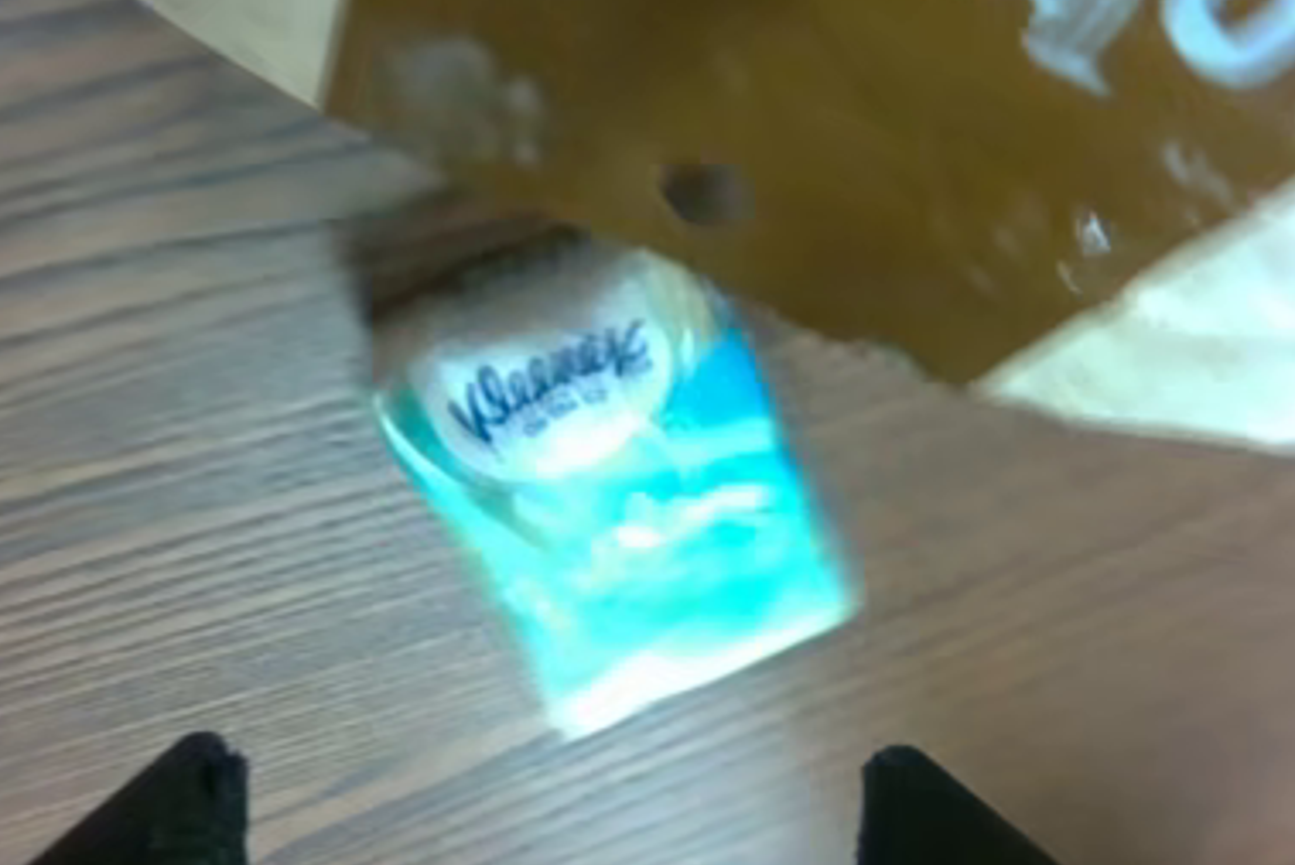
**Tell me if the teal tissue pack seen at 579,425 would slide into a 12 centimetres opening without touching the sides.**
yes

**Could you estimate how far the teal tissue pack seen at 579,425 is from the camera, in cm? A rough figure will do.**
roughly 15 centimetres

